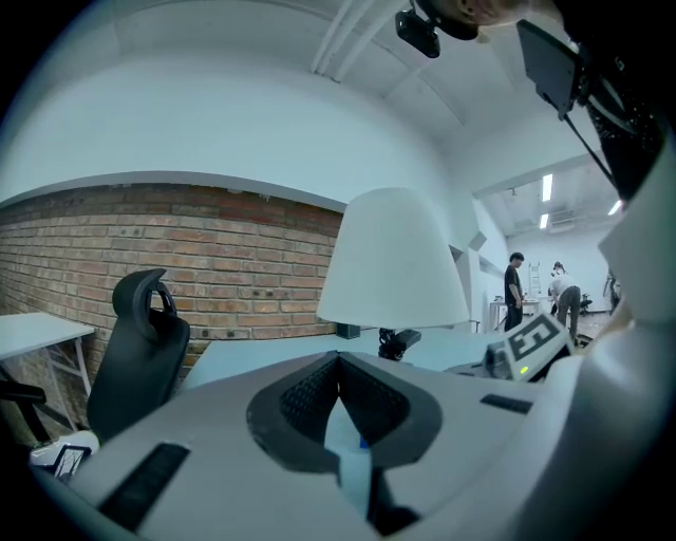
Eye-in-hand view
Q1. For this image, determine the depth of the lamp seen at (393, 258). Report lengths in metres. Return JSON.
A1. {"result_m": 0.163}

Q2. What distance is point (449, 213) from the camera at? Report lengths in metres. Return JSON.
A2. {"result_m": 1.474}

Q3. Checking: how far is point (194, 271) from my camera right now? Report lengths in metres. Return JSON.
A3. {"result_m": 0.545}

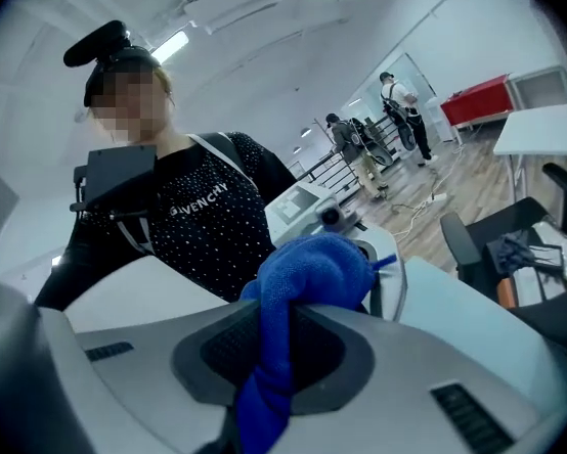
Q4. For this image, determine the depth of the cloth seen at (310, 266). Report lengths in metres. Return JSON.
A4. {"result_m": 0.097}

Q5. What distance is point (205, 187) from the camera at? Report lengths in metres. Return JSON.
A5. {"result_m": 0.282}

Q6. Checking: how far is point (257, 306) from my camera right now? Report lengths in metres. Return JSON.
A6. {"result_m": 0.093}

